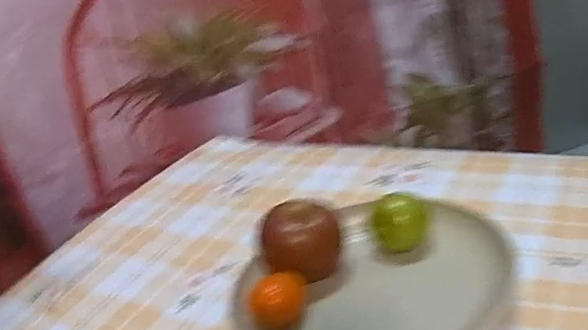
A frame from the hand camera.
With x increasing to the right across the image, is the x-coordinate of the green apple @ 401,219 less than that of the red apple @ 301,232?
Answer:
No
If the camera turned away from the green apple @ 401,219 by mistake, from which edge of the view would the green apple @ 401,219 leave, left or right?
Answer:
Right
